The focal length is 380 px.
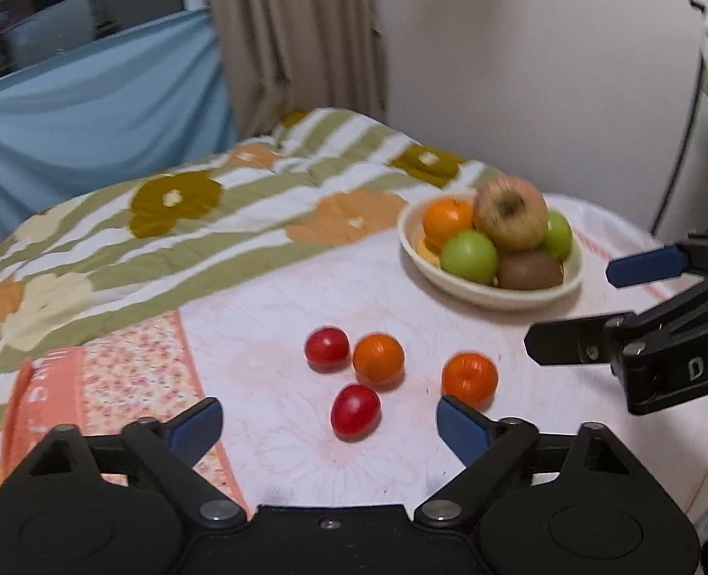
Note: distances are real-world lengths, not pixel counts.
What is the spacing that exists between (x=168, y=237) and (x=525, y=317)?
740 mm

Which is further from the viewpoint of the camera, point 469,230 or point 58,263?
point 58,263

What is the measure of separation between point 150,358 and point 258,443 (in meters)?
0.136

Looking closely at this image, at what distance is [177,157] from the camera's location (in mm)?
1314

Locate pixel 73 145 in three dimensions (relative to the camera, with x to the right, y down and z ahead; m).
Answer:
(-1.014, -0.555, 1.030)

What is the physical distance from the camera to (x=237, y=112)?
122.8 cm

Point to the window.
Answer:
(75, 17)

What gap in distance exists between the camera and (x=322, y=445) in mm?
229

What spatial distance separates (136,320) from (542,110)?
115.3 cm

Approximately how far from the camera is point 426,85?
1245 mm

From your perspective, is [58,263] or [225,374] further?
[58,263]

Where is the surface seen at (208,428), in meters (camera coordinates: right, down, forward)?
(-0.050, 0.049, 0.117)

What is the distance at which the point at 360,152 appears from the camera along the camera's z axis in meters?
1.095

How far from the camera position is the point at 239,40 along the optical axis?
1019 mm

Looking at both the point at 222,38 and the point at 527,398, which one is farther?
the point at 222,38

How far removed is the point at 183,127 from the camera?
50.04 inches

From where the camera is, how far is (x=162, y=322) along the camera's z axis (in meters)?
0.324

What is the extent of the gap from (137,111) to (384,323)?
53.32 inches
